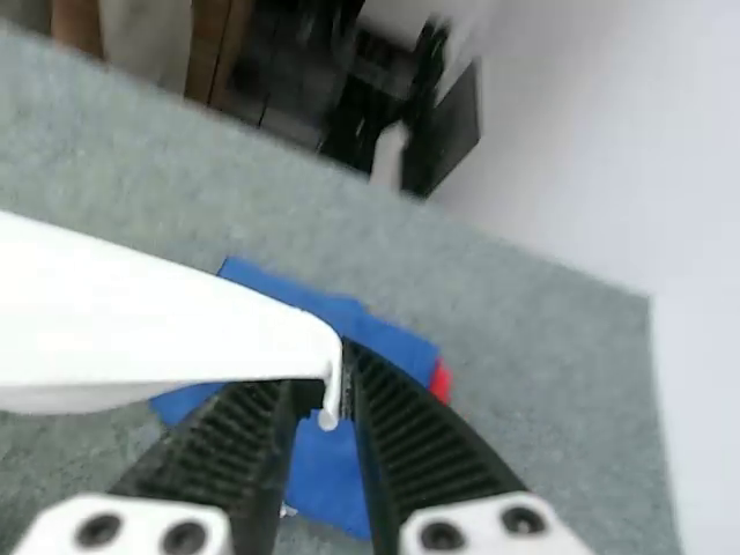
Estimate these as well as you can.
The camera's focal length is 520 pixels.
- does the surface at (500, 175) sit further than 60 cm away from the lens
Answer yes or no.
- Yes.
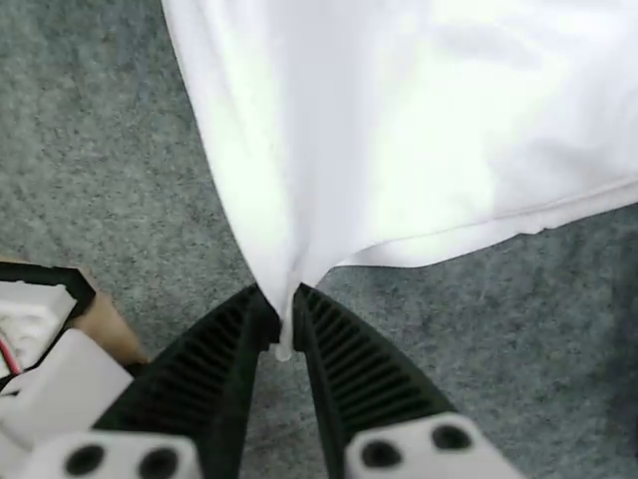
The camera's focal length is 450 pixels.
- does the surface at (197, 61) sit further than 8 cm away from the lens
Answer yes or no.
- Yes.
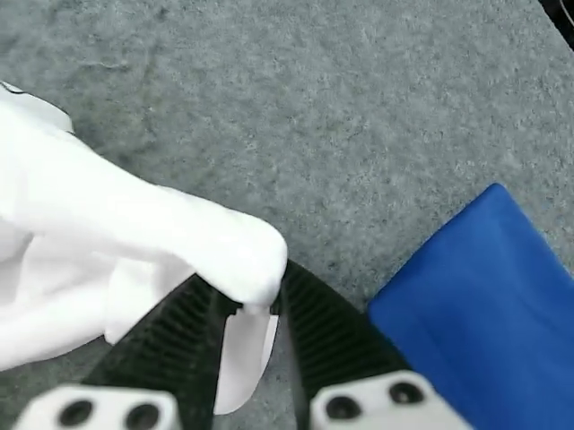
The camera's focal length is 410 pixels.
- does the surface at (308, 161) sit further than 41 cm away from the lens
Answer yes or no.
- No.
